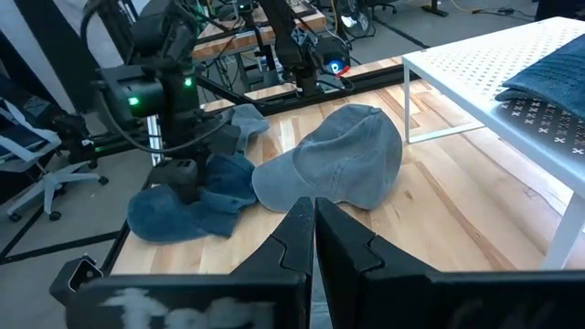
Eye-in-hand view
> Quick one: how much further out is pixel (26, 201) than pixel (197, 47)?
It's 0.61 m farther away.
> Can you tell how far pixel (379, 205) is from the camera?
Close to 0.43 m.
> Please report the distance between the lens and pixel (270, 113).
It's about 0.74 m away.
